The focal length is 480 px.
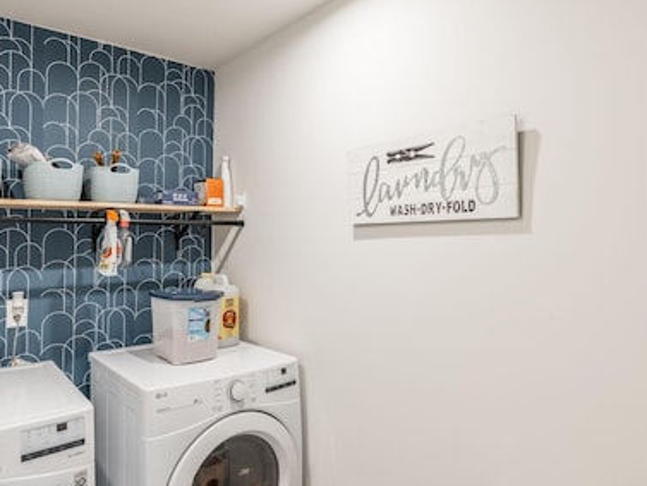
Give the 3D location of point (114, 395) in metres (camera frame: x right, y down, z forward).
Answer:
(-0.82, 0.60, 1.79)

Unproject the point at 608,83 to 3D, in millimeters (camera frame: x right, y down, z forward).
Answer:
(661, -379, 1236)

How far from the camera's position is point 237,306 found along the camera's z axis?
2.24 m

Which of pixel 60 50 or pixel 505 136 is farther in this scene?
pixel 60 50

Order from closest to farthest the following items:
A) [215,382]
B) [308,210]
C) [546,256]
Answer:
1. [546,256]
2. [215,382]
3. [308,210]

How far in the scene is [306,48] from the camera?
203 cm

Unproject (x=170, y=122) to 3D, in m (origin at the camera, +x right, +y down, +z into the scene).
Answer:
(-0.82, -0.64, 2.45)

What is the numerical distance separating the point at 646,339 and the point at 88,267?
6.76ft

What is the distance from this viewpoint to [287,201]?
2124mm

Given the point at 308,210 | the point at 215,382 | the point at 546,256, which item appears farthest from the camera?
the point at 308,210

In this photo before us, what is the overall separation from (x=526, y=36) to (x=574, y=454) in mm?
1087

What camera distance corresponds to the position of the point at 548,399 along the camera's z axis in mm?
1339

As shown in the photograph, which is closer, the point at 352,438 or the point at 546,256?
the point at 546,256

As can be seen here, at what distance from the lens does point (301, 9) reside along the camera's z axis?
1972 mm

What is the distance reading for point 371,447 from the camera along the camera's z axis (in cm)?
176

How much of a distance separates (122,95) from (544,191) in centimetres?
192

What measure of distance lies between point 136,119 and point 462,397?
1918mm

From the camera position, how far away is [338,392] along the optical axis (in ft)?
6.16

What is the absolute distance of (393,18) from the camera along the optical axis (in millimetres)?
1699

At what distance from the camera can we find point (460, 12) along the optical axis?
1.52m

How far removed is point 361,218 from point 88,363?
1.43 m

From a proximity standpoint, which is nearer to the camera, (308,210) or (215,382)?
(215,382)

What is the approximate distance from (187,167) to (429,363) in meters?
1.63
